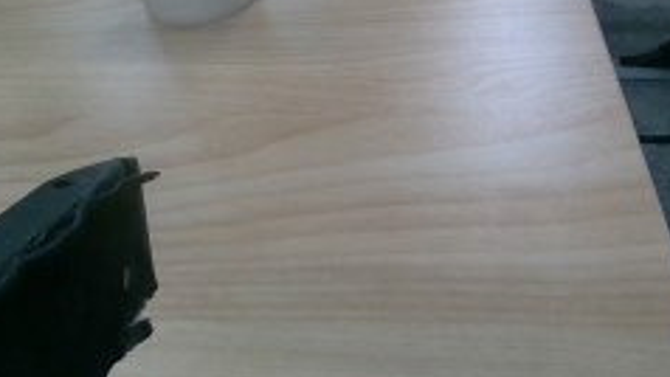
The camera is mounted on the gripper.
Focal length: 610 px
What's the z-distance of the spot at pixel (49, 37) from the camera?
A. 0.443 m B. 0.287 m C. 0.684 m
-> B.
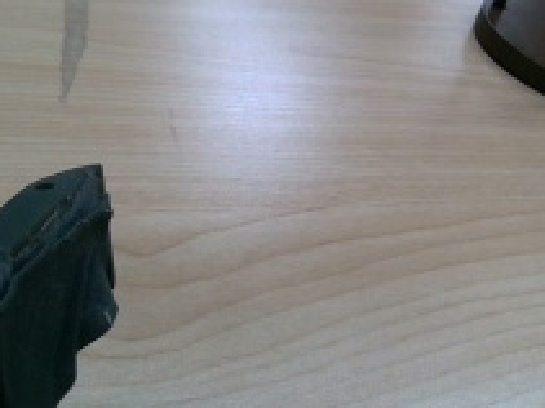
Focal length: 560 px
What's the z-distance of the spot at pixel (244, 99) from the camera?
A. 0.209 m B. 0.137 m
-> A.
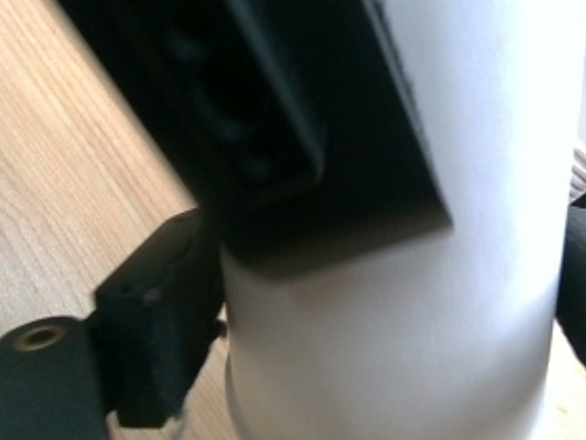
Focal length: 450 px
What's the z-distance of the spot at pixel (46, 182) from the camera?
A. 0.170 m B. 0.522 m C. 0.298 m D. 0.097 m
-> A.
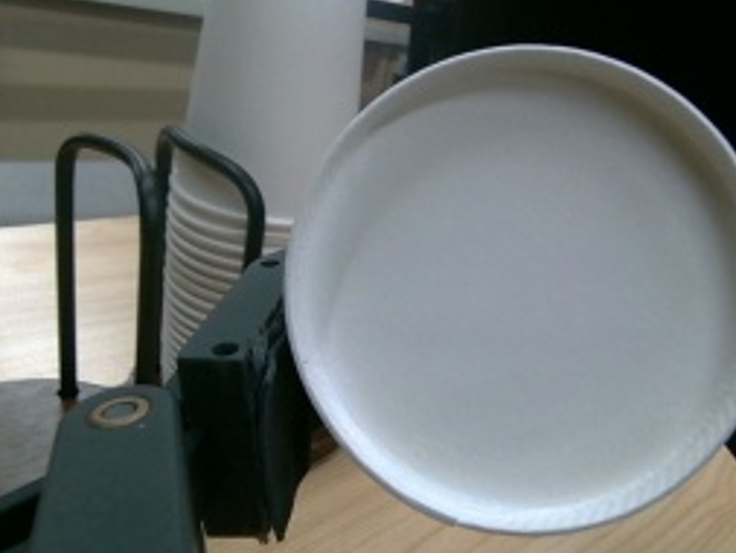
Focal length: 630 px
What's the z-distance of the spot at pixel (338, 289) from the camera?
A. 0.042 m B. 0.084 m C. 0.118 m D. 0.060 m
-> B.
